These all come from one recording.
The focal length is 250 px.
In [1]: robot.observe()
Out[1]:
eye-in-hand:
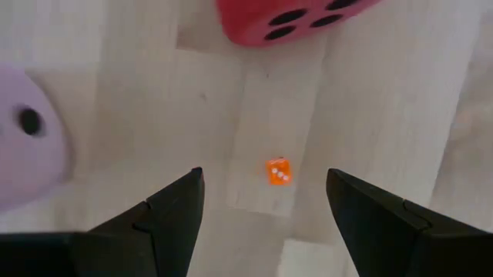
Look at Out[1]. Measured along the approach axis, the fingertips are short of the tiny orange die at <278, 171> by 0.051 metres.
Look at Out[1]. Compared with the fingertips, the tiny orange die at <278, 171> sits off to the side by 0.012 metres right.
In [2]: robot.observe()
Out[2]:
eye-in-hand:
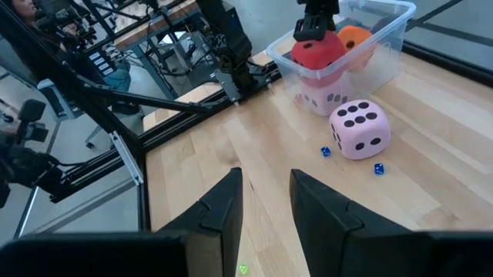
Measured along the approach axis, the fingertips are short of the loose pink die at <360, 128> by 0.295 metres.
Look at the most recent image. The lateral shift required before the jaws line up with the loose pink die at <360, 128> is 0.179 metres right.
